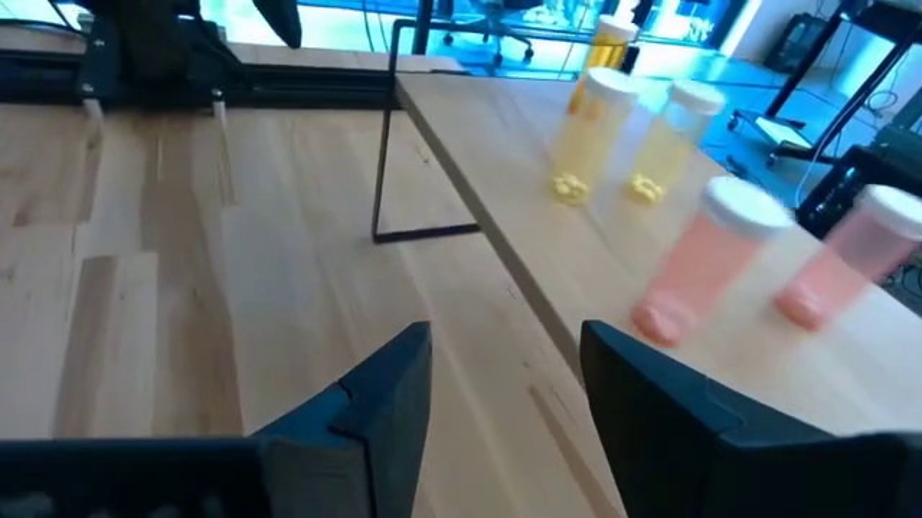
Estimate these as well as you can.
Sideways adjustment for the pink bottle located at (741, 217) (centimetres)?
7.1 cm right or so.

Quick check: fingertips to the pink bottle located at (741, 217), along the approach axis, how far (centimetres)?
Roughly 3.9 cm ahead of the tips.

